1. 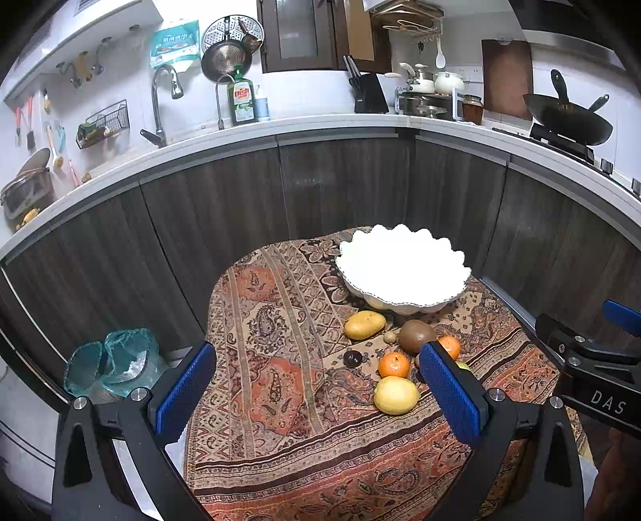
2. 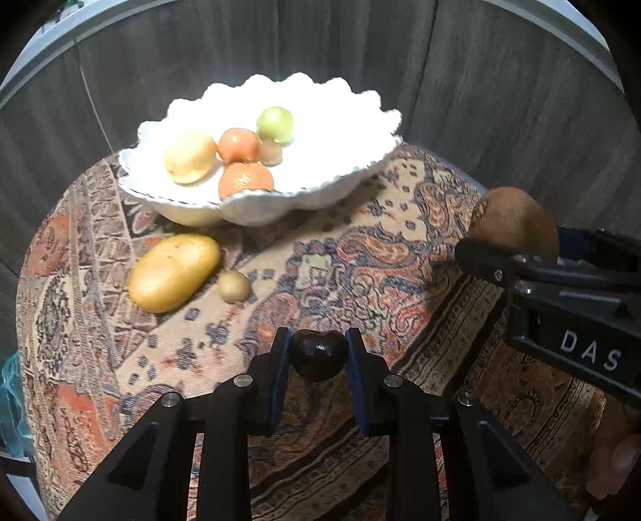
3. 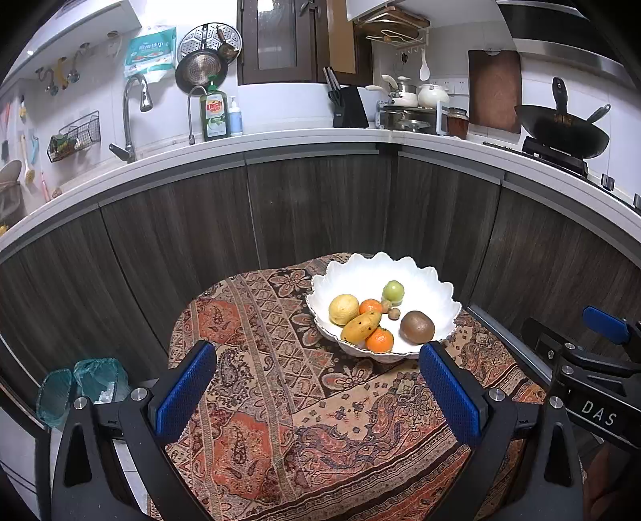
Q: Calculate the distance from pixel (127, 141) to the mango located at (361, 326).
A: 106.4 centimetres
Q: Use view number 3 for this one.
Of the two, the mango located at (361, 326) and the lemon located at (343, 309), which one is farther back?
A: the lemon
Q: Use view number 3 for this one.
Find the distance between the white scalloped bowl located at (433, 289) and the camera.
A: 47.1 centimetres
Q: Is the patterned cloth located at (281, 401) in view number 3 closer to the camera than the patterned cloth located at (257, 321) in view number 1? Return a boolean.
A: true
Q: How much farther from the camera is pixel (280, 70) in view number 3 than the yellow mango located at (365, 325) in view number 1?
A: 46.6 centimetres
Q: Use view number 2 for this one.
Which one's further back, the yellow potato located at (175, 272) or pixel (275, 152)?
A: pixel (275, 152)
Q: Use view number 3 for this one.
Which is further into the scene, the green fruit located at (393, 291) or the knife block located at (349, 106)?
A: the knife block
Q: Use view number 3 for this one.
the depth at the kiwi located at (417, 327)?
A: 38.2 centimetres
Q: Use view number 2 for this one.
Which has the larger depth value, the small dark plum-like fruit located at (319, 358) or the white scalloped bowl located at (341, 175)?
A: the white scalloped bowl
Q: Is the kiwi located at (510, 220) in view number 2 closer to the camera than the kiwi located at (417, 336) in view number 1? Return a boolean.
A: true
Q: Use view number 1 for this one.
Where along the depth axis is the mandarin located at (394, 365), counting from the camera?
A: 32.9 centimetres
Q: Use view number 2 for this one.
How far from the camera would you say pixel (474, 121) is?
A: 26.8 centimetres
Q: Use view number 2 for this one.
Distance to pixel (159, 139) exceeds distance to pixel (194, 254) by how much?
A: 5.6 centimetres
